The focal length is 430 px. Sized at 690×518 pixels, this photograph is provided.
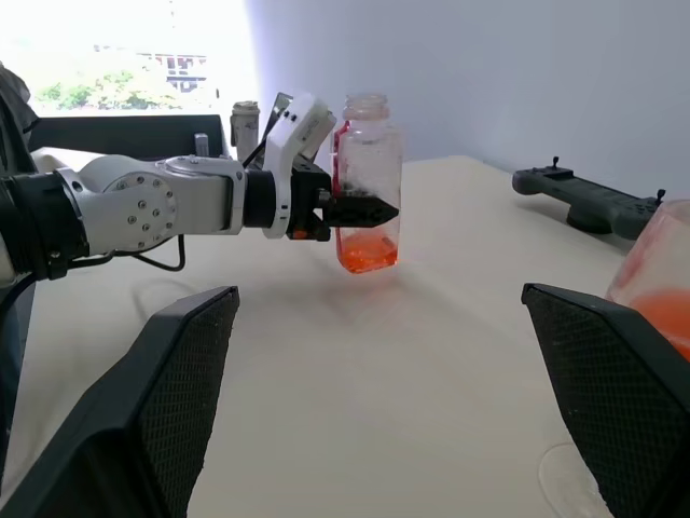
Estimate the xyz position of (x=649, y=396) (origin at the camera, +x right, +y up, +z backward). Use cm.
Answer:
(4.6, -2.0, -6.3)

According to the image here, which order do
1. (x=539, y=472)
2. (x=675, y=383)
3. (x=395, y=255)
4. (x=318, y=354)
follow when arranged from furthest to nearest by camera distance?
(x=395, y=255) > (x=318, y=354) > (x=539, y=472) > (x=675, y=383)

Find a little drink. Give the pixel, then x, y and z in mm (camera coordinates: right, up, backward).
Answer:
(369,253), at (29, 7, -419)

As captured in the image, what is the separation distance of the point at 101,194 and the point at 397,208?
244mm

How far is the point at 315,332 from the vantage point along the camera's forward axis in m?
0.361

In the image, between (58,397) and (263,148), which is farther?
(263,148)

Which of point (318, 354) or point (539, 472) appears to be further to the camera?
point (318, 354)

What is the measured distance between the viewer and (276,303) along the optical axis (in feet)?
1.299

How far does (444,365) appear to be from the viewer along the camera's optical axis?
33.4 centimetres

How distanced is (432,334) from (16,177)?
1.073 feet

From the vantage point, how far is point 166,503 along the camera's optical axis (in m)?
0.062

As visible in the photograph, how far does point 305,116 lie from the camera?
0.346 m

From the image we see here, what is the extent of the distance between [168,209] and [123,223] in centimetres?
3.3

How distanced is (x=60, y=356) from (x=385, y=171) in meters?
0.302

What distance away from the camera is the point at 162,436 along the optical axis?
0.062 meters

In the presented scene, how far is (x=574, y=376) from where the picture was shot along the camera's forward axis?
0.082 meters

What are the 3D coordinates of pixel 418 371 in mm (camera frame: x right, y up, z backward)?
(61, -86, -327)

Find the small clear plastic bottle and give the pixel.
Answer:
[367,179]

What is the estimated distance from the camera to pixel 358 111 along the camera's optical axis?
35.2 centimetres
